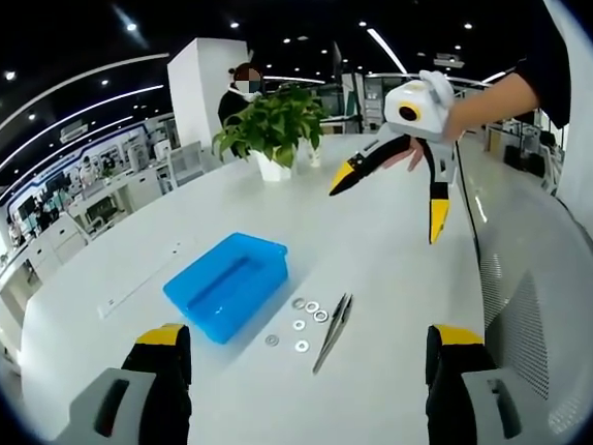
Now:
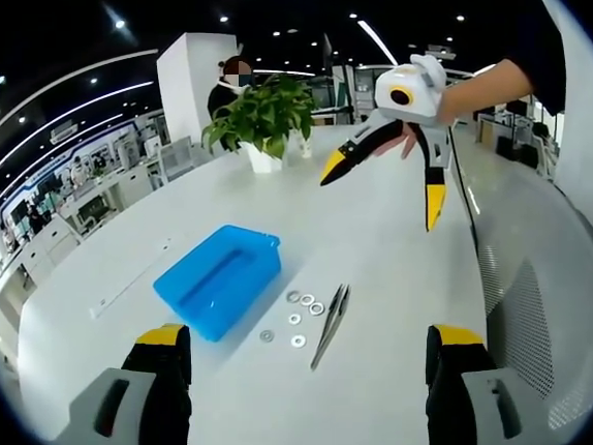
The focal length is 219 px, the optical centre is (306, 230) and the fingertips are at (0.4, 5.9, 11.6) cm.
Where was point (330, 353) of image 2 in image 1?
[332, 358]
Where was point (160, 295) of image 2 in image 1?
[170, 298]
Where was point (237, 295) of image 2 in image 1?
[244, 301]
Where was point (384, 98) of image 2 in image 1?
[393, 114]
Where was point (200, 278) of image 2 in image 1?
[209, 283]
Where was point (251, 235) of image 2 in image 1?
[259, 243]
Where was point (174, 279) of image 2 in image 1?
[183, 283]
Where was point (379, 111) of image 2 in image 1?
[388, 125]
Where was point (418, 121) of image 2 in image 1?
[425, 137]
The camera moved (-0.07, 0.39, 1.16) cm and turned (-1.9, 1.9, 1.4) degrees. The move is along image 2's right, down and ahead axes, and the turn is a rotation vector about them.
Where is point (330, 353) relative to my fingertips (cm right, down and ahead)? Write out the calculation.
Same point in image 1: (332, 358)
Lens distortion: too large to triangulate
Estimated depth ≈ 20.3 cm
Right of the camera ≈ 2.5 cm
Down from the camera ≈ 13.0 cm
From the fingertips = (right, down, depth) − fingertips = (2.5, 13.0, 20.3) − (0.4, 5.9, 11.6) = (2.1, 7.1, 8.7) cm
Between the fingers? no
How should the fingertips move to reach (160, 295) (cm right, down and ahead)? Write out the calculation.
Same point in image 1: (170, 298)
Lens distortion: too large to triangulate
Estimated depth ≈ 22.8 cm
Right of the camera ≈ -19.0 cm
Down from the camera ≈ 8.5 cm
From the fingertips = (right, down, depth) − fingertips = (-19.0, 8.5, 22.8) − (0.4, 5.9, 11.6) = (-19.4, 2.6, 11.2) cm
Between the fingers? no
